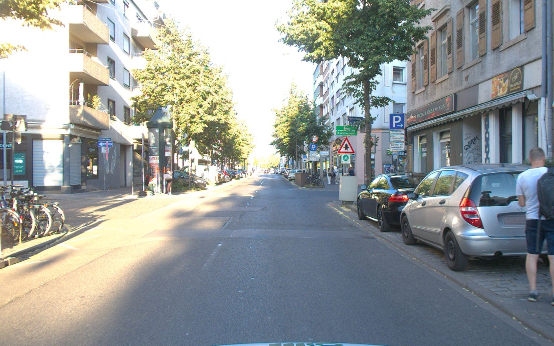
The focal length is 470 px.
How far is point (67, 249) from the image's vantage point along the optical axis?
946cm

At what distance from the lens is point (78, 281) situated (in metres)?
6.60

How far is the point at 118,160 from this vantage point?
120 feet

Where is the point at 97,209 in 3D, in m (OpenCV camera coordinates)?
(-7.36, 1.50, 18.68)

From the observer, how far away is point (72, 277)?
6821 mm

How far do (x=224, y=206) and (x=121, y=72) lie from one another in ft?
72.5

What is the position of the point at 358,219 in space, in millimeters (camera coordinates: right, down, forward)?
(2423, 1495, 14744)

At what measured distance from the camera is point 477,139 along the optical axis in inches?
685

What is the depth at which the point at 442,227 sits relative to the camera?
7.83 metres

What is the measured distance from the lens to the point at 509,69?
46.5 feet

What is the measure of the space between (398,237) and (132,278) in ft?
20.8

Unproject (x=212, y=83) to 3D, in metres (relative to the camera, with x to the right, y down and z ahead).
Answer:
(-4.82, -5.81, 32.61)

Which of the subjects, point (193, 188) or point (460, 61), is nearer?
point (460, 61)

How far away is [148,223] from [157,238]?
10.8ft

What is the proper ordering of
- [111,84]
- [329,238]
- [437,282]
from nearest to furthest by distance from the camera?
[437,282] → [329,238] → [111,84]

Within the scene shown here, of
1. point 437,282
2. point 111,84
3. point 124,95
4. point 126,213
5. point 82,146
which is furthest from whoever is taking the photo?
point 124,95

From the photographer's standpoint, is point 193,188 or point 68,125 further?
point 193,188

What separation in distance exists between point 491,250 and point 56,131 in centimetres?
2686

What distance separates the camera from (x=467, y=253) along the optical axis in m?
6.96

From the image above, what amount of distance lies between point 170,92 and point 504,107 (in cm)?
2485

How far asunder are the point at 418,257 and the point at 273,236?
359 centimetres

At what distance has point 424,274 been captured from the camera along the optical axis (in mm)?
7232

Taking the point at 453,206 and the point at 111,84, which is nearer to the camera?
the point at 453,206
